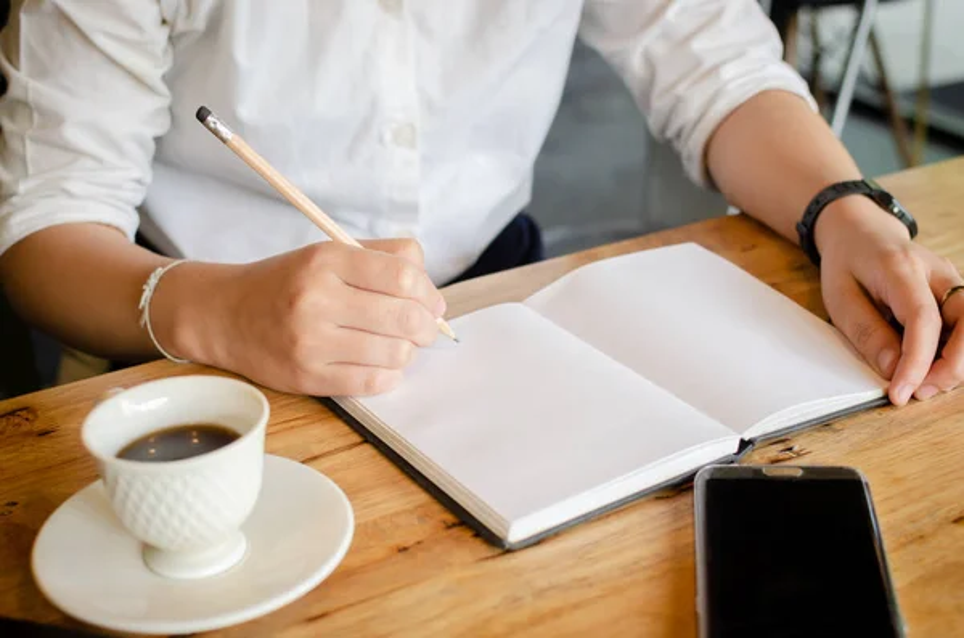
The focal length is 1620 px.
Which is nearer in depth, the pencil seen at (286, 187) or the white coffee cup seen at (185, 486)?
The white coffee cup, by the look of it.
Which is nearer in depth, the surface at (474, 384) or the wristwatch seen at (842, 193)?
The surface at (474, 384), by the look of it.
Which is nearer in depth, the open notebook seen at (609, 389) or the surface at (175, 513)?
The surface at (175, 513), by the look of it.
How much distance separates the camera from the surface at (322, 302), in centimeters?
The camera is 77.0 centimeters from the surface at (322, 302).
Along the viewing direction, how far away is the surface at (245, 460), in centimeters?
Its depth is about 65.1 centimeters.
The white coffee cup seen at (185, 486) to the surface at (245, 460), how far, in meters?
Just about 0.027 meters.
